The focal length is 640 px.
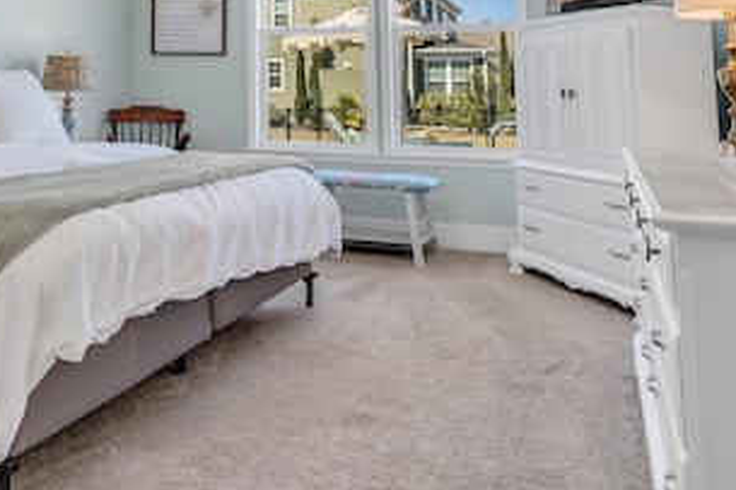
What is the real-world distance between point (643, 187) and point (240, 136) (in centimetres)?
376

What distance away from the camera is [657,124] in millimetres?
3068

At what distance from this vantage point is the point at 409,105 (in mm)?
4541

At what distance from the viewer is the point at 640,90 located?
9.98 ft

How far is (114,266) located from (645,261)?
146 cm

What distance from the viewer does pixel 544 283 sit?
3.69m

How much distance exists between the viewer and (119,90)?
4.82 meters

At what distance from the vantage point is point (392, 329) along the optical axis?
116 inches

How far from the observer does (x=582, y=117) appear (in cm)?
332

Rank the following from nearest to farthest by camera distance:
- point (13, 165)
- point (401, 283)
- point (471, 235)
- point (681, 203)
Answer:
point (681, 203)
point (13, 165)
point (401, 283)
point (471, 235)

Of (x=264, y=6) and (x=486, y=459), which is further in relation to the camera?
(x=264, y=6)

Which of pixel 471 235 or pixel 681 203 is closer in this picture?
pixel 681 203

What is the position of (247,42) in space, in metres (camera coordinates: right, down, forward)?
(-0.93, -1.56, 4.66)

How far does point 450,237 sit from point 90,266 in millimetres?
3155

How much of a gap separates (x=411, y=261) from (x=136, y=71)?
2717 mm

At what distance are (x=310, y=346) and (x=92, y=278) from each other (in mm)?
1234

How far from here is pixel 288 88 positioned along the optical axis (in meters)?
4.80

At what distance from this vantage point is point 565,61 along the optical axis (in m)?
3.40

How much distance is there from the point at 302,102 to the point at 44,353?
3525mm

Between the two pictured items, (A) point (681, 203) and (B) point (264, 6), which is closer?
(A) point (681, 203)

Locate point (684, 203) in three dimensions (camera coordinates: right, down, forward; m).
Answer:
(0.56, -0.08, 1.19)

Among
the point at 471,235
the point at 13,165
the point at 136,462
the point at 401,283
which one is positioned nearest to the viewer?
the point at 136,462

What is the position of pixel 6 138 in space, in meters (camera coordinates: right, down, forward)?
(-1.80, -0.53, 3.04)
